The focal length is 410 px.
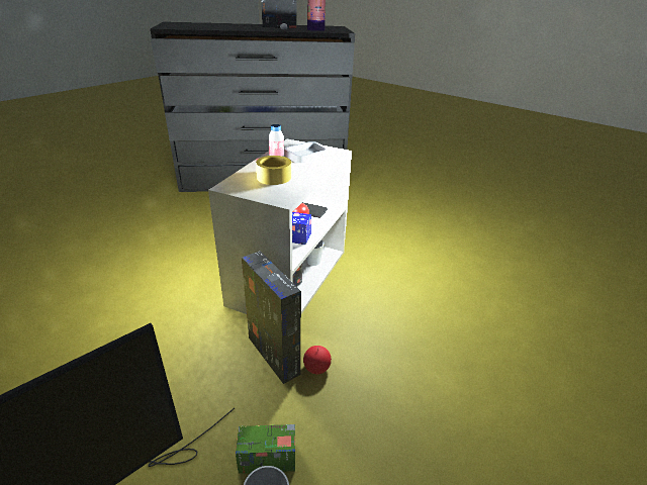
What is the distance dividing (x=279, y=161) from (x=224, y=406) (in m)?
0.687

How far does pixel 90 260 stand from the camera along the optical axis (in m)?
1.532

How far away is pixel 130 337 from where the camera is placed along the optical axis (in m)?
0.634

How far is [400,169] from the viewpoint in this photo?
2.351m

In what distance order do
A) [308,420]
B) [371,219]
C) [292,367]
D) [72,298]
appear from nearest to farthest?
1. [308,420]
2. [292,367]
3. [72,298]
4. [371,219]

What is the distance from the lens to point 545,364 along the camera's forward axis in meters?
1.192

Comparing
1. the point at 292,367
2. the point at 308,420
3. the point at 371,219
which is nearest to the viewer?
the point at 308,420

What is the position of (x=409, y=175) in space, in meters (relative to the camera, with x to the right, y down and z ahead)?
(0.481, -0.374, 2.284)

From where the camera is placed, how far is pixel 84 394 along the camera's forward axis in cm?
61.9

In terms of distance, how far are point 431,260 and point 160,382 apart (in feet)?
3.780

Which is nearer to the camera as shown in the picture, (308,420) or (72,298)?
(308,420)

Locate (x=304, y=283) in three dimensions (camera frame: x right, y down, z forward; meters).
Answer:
(-0.066, 0.144, 1.440)

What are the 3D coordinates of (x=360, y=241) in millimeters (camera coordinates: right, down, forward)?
(153, -2, 1700)

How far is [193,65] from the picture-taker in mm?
1604

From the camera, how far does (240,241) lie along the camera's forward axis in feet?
3.829

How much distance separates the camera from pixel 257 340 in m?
1.172

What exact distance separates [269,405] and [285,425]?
142mm

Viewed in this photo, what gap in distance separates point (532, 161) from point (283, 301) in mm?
2192

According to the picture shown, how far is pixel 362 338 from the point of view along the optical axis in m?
1.249

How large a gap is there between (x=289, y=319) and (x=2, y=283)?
110.0 cm

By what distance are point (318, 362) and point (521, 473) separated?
0.528 m

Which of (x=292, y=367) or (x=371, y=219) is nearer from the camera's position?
(x=292, y=367)

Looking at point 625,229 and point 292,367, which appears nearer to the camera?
point 292,367
